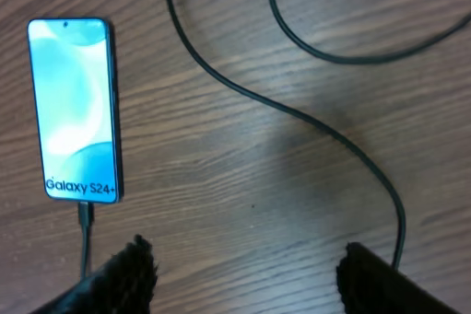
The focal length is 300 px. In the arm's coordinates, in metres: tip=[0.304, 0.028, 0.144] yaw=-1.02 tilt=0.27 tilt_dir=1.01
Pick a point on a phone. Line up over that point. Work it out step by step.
Phone: pixel (74, 110)
Where the gripper would land: (278, 155)
Gap right in the picture ≈ -0.175 m
Gap up in the picture ≈ 0.036 m
Picture right, in the arm's axes = (cos(yaw), sin(yaw)) = (cos(-1.02), sin(-1.02)) = (0.523, -0.852)
Picture up, in the arm's axes = (-sin(yaw), cos(yaw)) = (0.852, 0.523)
Move = gap right * picture right + gap up * picture up = -0.175 * (0.523, -0.852) + 0.036 * (0.852, 0.523) = (-0.061, 0.168) m
New position = tip + move = (0.304, 0.028) + (-0.061, 0.168) = (0.243, 0.196) m
Distance to move = sqrt((-0.061)^2 + 0.168^2) = 0.179 m
Lined up before moving (within 0.02 m)? 0.179 >= 0.02, so no
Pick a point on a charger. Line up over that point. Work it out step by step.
Charger: pixel (341, 138)
Where the gripper would land: (278, 155)
Gap right in the picture ≈ 0.047 m
Gap up in the picture ≈ 0.016 m
Picture right, in the arm's axes = (cos(yaw), sin(yaw)) = (cos(-1.02), sin(-1.02)) = (0.523, -0.852)
Picture up, in the arm's axes = (-sin(yaw), cos(yaw)) = (0.852, 0.523)
Move = gap right * picture right + gap up * picture up = 0.047 * (0.523, -0.852) + 0.016 * (0.852, 0.523) = (0.038, -0.032) m
New position = tip + move = (0.304, 0.028) + (0.038, -0.032) = (0.342, -0.004) m
Distance to move = sqrt(0.038^2 + (-0.032)^2) = 0.050 m
Lined up before moving (within 0.02 m)? 0.050 >= 0.02, so no
